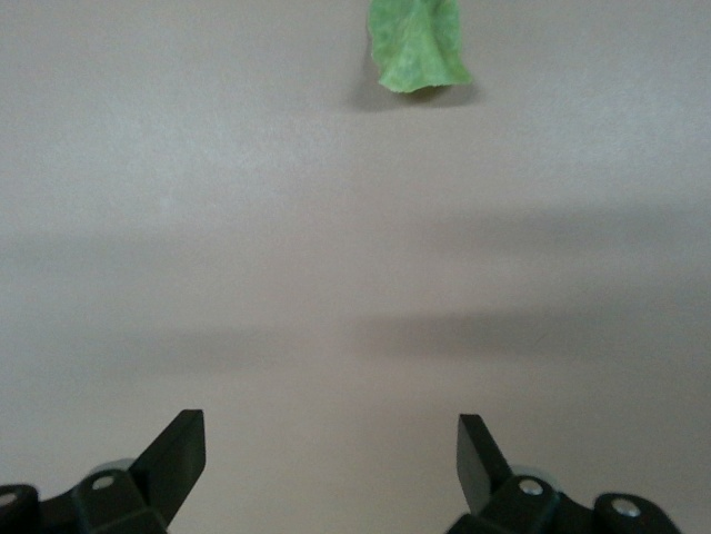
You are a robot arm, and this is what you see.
remaining gripper advance to the wrinkled green lettuce: 11.5 cm
the wrinkled green lettuce left or right of hand: right
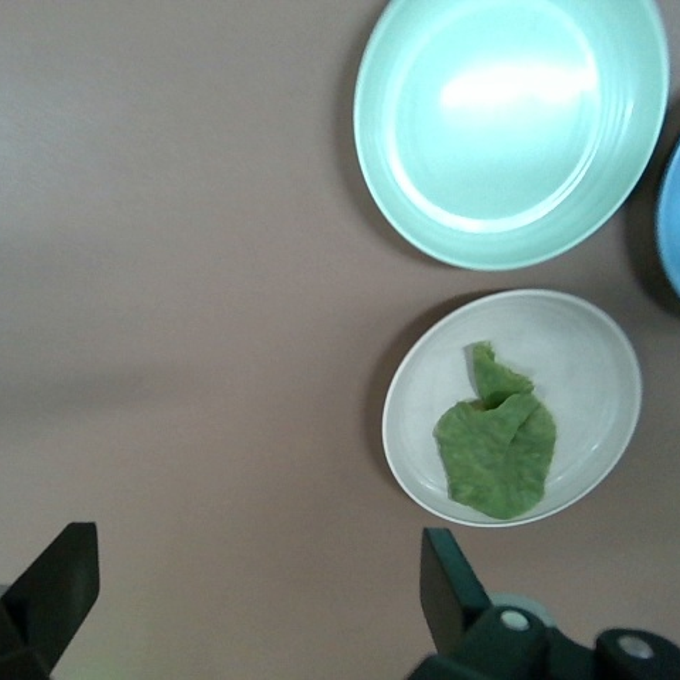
remaining gripper advance to the mint-green plate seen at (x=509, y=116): 21.7 cm
the wrinkled green lettuce left or right of hand: right
